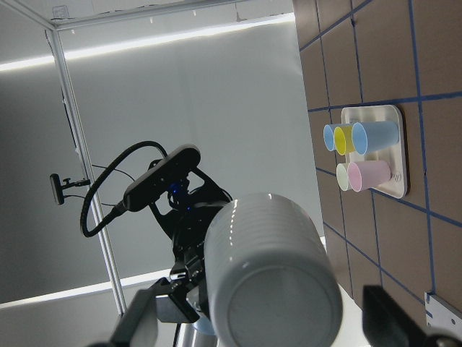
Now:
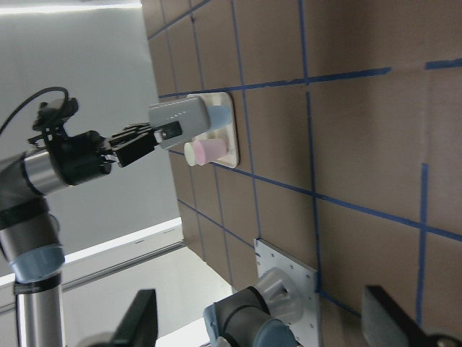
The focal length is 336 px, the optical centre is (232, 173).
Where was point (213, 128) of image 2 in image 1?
[374, 148]
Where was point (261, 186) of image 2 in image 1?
[440, 228]
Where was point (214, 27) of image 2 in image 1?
[382, 27]
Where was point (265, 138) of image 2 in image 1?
[451, 165]
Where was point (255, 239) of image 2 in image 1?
[426, 293]
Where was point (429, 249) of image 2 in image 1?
out of view
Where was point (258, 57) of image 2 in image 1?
[447, 58]
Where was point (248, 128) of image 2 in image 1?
[424, 150]
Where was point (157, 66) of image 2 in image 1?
[308, 79]
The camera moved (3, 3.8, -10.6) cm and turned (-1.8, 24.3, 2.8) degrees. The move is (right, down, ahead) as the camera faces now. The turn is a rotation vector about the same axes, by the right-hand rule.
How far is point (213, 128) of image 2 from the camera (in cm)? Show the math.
Match in image 1: (374, 148)
Lens distortion: small
Corrected for the turn = (374, 148) rotated by (1.8, -24.3, -2.8) degrees = (223, 137)
Shift in x = 223 − 213 = 10 px
Pixels from centre = 223 − 232 = -9 px
Depth = (focal length × move right − pixels from centre × move ahead) / shift = (336 × 3 − (-9) × (-10.6)) / 10 = (1008 − 95.4) / 10 = 912.6 / 10 = 91.3 cm
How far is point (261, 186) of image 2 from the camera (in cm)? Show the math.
Match in image 1: (440, 228)
Lens distortion: small
Corrected for the turn = (440, 228) rotated by (1.8, -24.3, -2.8) degrees = (277, 204)
Shift in y = 204 − 186 = 18 px
Pixels from centre = 204 − 173 = 31 px
Depth = (focal length × move down − pixels from centre × move ahead) / shift = (336 × 3.8 − 31 × (-10.6)) / 18 = (1276.8 − (-328.6)) / 18 = 1605.4 / 18 = 89.2 cm
